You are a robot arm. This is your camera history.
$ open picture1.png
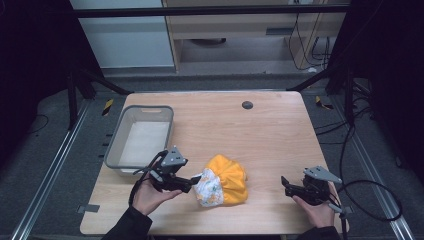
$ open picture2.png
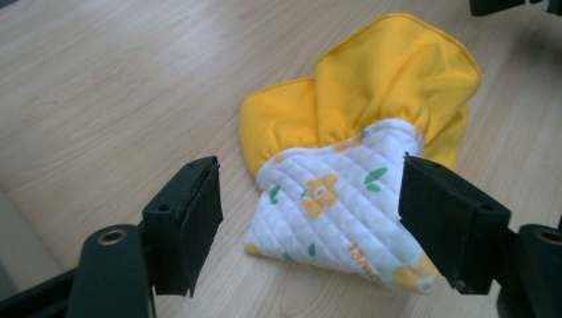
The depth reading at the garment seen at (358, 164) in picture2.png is 16.5 cm.
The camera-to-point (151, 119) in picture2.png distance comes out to 26.5 cm.
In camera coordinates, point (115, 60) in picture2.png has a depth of 30.3 cm.
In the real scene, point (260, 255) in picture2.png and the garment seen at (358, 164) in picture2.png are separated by 9.5 cm, point to point.
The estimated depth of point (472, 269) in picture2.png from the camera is 7.0 cm.
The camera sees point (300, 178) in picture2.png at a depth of 18.9 cm.
